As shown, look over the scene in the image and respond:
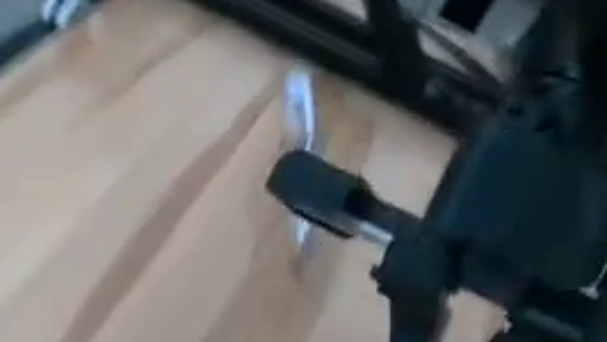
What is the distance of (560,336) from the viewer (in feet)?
0.819

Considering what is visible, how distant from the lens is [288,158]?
28.2cm

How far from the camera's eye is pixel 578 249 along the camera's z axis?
0.246 metres

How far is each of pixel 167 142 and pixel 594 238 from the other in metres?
0.270

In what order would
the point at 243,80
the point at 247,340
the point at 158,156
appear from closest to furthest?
1. the point at 247,340
2. the point at 158,156
3. the point at 243,80

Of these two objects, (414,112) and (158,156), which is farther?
(414,112)

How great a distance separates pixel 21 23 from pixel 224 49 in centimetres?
14.7

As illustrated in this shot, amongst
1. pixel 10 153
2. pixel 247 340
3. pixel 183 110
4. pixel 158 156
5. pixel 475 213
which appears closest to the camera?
pixel 475 213

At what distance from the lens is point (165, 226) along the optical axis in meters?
0.392

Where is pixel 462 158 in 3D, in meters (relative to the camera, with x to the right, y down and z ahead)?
(0.053, -0.004, 0.264)

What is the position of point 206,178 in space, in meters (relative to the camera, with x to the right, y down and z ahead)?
(-0.058, 0.005, 0.435)

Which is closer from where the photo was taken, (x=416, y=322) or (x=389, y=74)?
(x=416, y=322)

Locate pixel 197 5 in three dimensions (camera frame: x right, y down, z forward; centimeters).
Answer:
(-8.4, -12.7, 58.5)

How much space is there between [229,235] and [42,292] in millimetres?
114

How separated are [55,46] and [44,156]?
4.32 inches

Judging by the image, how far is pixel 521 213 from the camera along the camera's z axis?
252 mm

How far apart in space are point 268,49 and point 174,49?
8.0 centimetres

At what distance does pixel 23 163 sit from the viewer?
386 millimetres

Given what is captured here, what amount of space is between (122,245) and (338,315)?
0.120 meters

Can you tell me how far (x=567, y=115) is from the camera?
0.254m

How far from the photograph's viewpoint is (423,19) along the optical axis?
0.694 m

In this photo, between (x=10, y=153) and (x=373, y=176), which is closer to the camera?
(x=10, y=153)

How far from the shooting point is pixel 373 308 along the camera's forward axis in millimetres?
408
